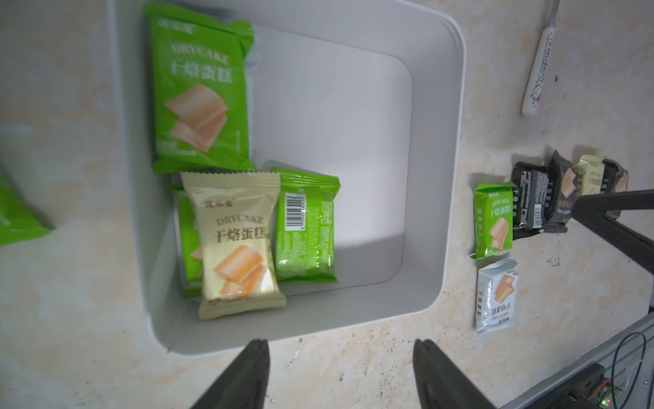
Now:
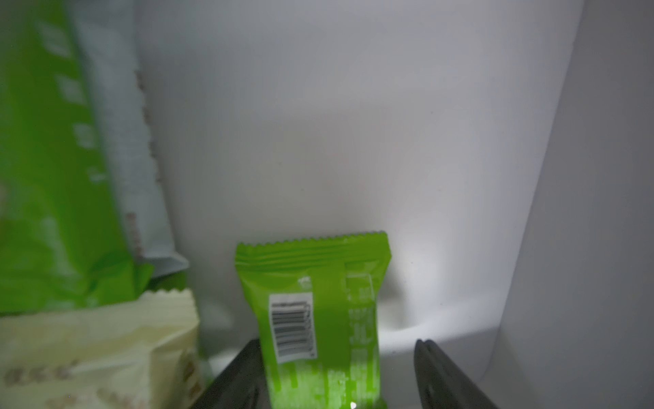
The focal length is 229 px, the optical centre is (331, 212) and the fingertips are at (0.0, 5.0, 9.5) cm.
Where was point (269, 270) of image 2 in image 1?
[286, 182]
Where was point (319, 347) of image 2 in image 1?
[306, 224]
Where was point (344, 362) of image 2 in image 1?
[317, 235]
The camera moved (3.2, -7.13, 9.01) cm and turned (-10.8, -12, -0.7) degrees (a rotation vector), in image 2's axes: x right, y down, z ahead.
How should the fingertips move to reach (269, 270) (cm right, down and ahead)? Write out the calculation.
Same point in image 1: (286, 182)
Lens distortion: small
With the camera's turn undone = (286, 182) rotated by (10.8, 12, 0.7) degrees = (334, 137)
Parallax in y = 137 − 270 = -133 px
Pixels from centre = 137 − 212 = -75 px
Depth = (focal length × move down − pixels from centre × move ahead) ÷ parallax = (229 × (-7.13) − (-75) × 9.01) ÷ (-133) = (-1632.77 − (-675.75)) ÷ (-133) = -957.02 ÷ (-133) = 7.2 cm
Right of the camera = (x − centre x) × depth ÷ focal length = (269 − 331) × 7.2 ÷ 229 = -1.9 cm
Down from the camera = (y − centre y) × depth ÷ focal length = (270 − 212) × 7.2 ÷ 229 = 1.8 cm
Offset = (right, down, depth) − fingertips = (-1.9, 1.8, 7.2) − (0.0, 5.0, 9.5) = (-1.9, -3.2, -2.3) cm
Between the fingers? no
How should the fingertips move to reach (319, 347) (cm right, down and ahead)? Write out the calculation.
Same point in image 1: (306, 224)
Lens distortion: small
With the camera's turn undone = (306, 224) rotated by (10.8, 12, 0.7) degrees = (354, 180)
Parallax in y = 180 − 347 = -167 px
Pixels from centre = 180 − 212 = -32 px
Depth = (focal length × move down − pixels from centre × move ahead) ÷ parallax = (229 × (-7.13) − (-32) × 9.01) ÷ (-167) = (-1632.77 − (-288.32)) ÷ (-167) = -1344.45 ÷ (-167) = 8.1 cm
Right of the camera ≈ -0.4 cm
Down from the camera ≈ 4.4 cm
Offset = (right, down, depth) − fingertips = (-0.4, 4.4, 8.1) − (0.0, 5.0, 9.5) = (-0.4, -0.6, -1.4) cm
Between the fingers? maybe
